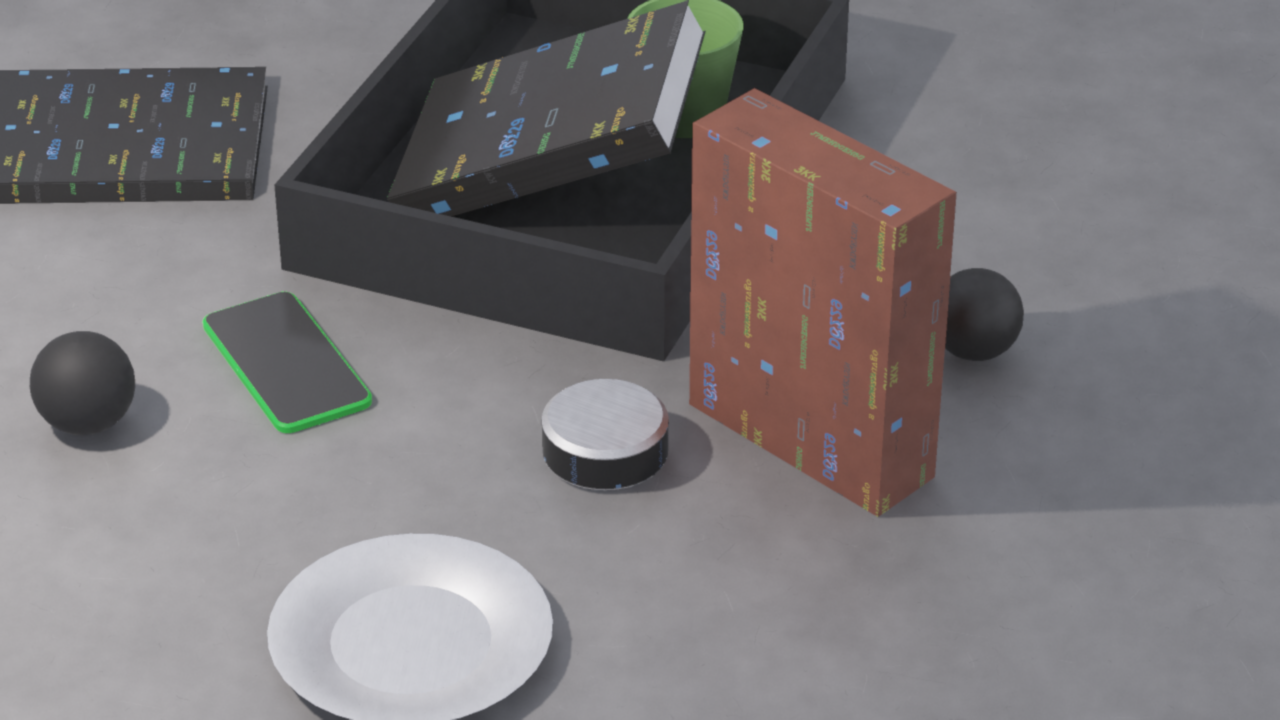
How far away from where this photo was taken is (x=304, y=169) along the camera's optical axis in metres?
2.238

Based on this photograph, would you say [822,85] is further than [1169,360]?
Yes

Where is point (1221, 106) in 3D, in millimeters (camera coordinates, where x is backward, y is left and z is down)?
(-2441, -458, -200)

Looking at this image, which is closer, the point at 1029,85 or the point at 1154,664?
the point at 1154,664

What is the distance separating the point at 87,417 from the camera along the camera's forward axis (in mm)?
2072

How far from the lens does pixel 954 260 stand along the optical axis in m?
2.275

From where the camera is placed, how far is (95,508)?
2048 millimetres

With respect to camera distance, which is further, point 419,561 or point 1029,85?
point 1029,85

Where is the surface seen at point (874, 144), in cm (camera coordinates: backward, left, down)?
(-239.7, -18.1, -16.7)

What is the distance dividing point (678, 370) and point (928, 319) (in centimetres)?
25.0

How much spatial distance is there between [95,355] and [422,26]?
45.4cm

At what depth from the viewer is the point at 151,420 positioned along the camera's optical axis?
2.123m

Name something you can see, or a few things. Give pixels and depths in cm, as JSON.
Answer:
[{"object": "plate", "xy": [410, 628], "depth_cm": 194.9}, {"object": "phone", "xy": [287, 362], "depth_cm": 216.2}]

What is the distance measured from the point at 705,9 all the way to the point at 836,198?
20.23 inches

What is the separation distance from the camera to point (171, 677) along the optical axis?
6.297ft

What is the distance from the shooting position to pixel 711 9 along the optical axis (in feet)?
7.890

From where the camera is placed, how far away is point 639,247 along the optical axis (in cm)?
228.2

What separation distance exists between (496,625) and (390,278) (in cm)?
37.0
